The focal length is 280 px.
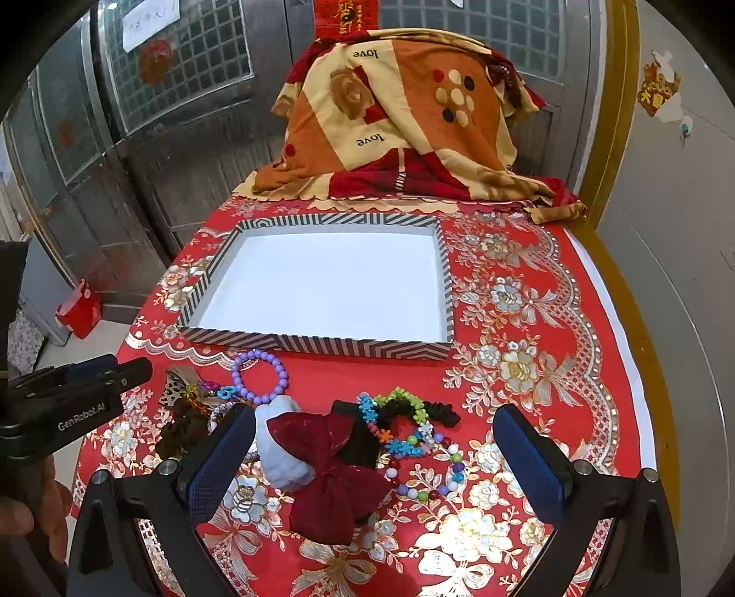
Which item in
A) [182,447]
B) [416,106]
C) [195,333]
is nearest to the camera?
[182,447]

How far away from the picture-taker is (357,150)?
52.5cm

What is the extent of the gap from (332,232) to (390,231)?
9.2cm

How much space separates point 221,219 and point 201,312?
10.91 inches

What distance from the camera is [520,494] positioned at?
7.98 inches

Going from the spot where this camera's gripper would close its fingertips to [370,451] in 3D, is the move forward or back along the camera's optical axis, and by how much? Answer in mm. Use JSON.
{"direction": "forward", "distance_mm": 95}

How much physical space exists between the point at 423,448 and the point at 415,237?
310 mm

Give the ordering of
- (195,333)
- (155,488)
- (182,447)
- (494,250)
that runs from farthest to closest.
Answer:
(494,250) → (195,333) → (182,447) → (155,488)

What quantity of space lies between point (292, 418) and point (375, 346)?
11.1cm

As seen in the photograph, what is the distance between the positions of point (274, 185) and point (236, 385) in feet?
1.549

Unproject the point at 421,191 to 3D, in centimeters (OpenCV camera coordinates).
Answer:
(9.9, -26.1, 49.9)

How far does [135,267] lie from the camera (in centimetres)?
115.5

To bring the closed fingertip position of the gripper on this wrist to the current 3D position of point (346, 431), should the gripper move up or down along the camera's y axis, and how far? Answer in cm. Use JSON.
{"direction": "down", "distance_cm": 4.7}

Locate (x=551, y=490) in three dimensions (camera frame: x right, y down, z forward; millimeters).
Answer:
(52, 47, 59)

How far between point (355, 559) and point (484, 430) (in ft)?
0.559

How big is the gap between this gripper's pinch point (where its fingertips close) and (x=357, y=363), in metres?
0.172

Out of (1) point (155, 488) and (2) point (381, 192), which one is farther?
(2) point (381, 192)

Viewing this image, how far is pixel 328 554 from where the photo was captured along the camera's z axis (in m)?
0.185

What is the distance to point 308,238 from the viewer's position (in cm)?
43.5

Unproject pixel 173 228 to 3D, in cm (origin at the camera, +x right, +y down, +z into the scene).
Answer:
(-88.9, -44.4, 99.8)

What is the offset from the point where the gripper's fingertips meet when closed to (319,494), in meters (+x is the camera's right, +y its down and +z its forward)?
(-0.037, 0.082, 0.044)

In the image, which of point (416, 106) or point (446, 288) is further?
point (416, 106)

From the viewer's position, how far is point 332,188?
0.508 metres

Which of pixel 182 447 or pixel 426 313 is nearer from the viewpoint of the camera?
pixel 182 447

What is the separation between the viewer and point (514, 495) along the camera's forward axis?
0.203 meters

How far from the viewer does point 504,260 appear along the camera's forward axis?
0.390 meters

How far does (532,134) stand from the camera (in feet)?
1.814
